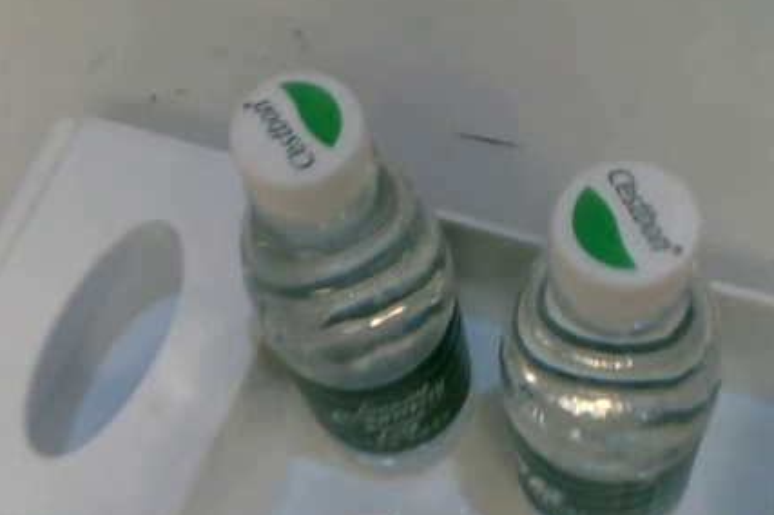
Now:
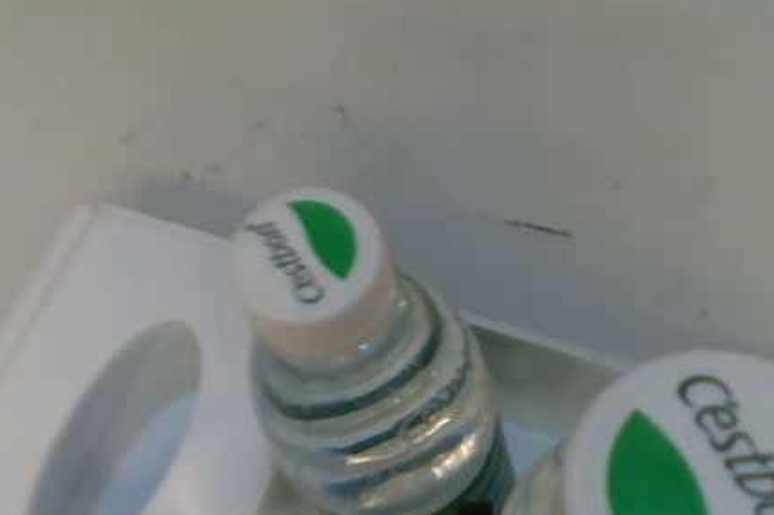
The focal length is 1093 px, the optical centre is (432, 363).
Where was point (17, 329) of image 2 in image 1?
[6, 231]
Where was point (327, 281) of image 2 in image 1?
[316, 150]
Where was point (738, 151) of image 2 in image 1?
[671, 70]
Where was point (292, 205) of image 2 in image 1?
[284, 86]
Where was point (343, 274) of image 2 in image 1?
[330, 144]
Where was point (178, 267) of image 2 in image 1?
[157, 172]
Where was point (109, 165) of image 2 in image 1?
[78, 88]
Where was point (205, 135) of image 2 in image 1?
[170, 58]
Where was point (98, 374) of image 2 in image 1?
[86, 271]
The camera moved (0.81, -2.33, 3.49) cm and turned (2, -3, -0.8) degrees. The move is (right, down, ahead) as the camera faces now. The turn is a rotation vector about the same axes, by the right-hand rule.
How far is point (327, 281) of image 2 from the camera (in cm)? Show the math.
In image 1: (316, 150)
Lens distortion: small
Corrected for the turn = (316, 150) rotated by (-2, 3, 0.8) degrees = (377, 189)
Disparity in y = 189 − 281 = -92 px
Pixels from centre = 189 − 363 = -174 px
Depth = (focal length × move down − pixels from centre × move ahead) ÷ disparity = (1093 × (-2.33) − (-174) × 3.49) ÷ (-92) = (-2546.69 − (-607.26)) ÷ (-92) = -1939.43 ÷ (-92) = 21.1 cm
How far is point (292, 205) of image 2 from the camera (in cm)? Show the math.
In image 1: (284, 86)
Lens distortion: small
Corrected for the turn = (284, 86) rotated by (-2, 3, 0.8) degrees = (346, 126)
Disparity in y = 126 − 205 = -79 px
Pixels from centre = 126 − 363 = -237 px
Depth = (focal length × move down − pixels from centre × move ahead) ÷ disparity = (1093 × (-2.33) − (-237) × 3.49) ÷ (-79) = (-2546.69 − (-827.13)) ÷ (-79) = -1719.56 ÷ (-79) = 21.8 cm
